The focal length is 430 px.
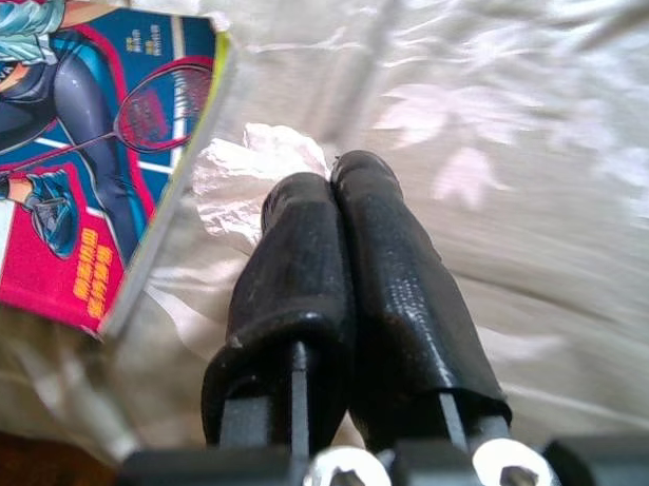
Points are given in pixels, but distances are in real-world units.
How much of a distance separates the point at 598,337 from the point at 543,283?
1.23 inches

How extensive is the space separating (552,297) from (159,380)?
17.7 cm

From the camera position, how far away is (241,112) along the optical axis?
0.21m

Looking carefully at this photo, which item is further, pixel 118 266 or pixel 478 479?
pixel 118 266

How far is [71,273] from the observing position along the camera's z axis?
0.583 ft

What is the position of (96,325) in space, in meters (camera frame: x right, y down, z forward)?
(-0.092, 0.033, 0.169)

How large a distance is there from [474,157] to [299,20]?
0.12 m

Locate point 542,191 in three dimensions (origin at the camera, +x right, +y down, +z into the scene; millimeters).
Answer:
(104, -25, 199)

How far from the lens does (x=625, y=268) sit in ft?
0.62

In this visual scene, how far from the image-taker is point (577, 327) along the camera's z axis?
0.18 m

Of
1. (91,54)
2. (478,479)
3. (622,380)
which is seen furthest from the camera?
(91,54)

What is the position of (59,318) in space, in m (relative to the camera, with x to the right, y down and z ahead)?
(-0.109, 0.031, 0.172)

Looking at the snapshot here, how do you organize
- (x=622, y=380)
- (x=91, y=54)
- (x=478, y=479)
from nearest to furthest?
(x=478, y=479), (x=622, y=380), (x=91, y=54)

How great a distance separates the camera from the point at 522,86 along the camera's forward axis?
0.22 m

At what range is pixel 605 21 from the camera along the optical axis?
0.23 metres

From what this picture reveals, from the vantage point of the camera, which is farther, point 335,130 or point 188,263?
point 335,130

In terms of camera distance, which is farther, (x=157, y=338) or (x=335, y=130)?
(x=335, y=130)

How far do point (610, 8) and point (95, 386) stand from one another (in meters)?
0.33

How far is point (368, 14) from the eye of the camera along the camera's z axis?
0.23m

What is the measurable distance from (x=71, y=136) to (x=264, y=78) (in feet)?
0.32

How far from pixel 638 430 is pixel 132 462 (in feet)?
0.66

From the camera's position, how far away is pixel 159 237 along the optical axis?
18.6 cm

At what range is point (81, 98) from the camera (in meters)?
0.20
